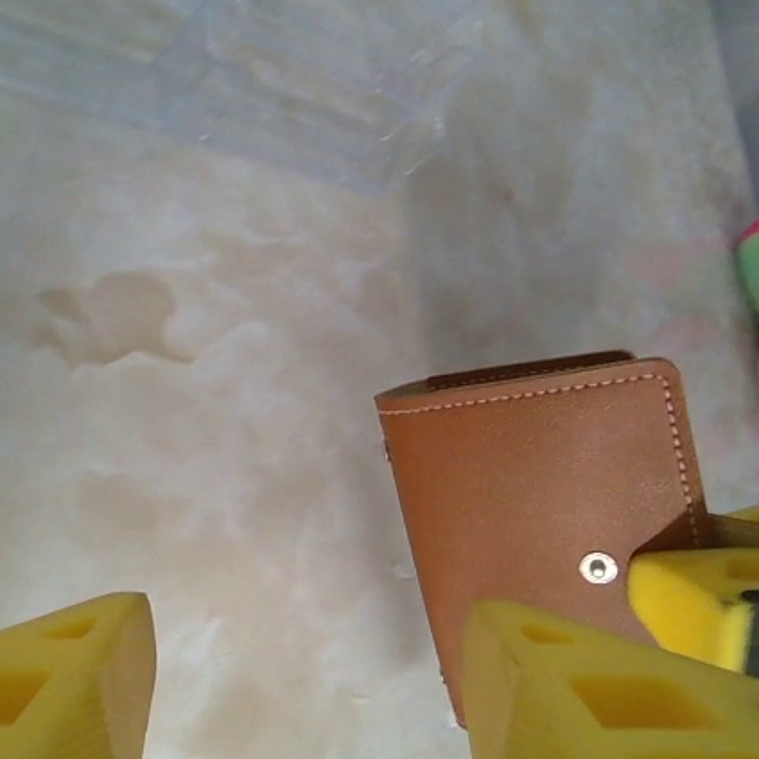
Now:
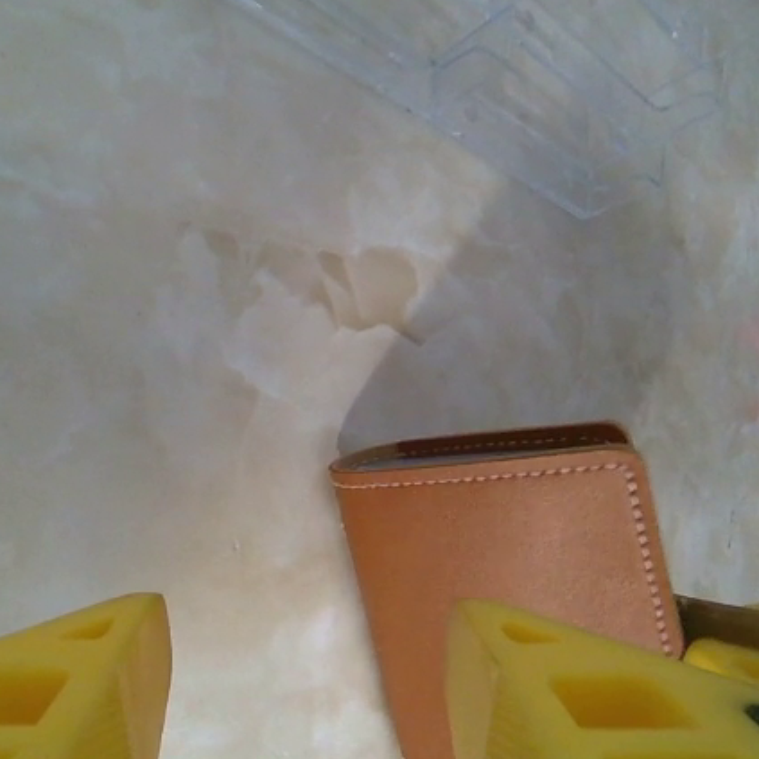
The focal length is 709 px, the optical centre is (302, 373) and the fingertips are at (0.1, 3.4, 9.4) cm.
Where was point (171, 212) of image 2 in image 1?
out of view
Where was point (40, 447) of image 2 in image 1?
out of view
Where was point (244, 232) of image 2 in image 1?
out of view
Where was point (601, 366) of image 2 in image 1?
[429, 340]
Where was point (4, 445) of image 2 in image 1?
out of view
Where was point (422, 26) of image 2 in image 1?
[140, 33]
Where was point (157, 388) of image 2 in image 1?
out of view
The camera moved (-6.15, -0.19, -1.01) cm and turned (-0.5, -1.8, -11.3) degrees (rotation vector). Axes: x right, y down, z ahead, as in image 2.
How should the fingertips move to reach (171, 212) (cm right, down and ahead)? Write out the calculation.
In image 1: out of view, so can't triangulate
Depth by eye ≈ 16.6 cm
Right of the camera = (x − centre x) × depth ÷ focal length = (171 − 302) × 16.6 ÷ 709 = -3.1 cm
Down from the camera = (y − centre y) × depth ÷ focal length = (212 − 373) × 16.6 ÷ 709 = -3.8 cm
Offset = (right, down, depth) − fingertips = (-3.1, -3.8, 16.6) − (0.1, 3.4, 9.4) = (-3.2, -7.2, 7.2) cm
If I closed now, would that point be between the fingertips? no
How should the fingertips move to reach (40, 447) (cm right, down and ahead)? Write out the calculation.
In image 1: out of view, so can't triangulate
Depth by eye ≈ 14.2 cm
Right of the camera = (x − centre x) × depth ÷ focal length = (40 − 302) × 14.2 ÷ 709 = -5.2 cm
Down from the camera = (y − centre y) × depth ÷ focal length = (447 − 373) × 14.2 ÷ 709 = 1.5 cm
Offset = (right, down, depth) − fingertips = (-5.2, 1.5, 14.2) − (0.1, 3.4, 9.4) = (-5.3, -1.9, 4.8) cm
If I closed now, would that point be between the fingertips? no
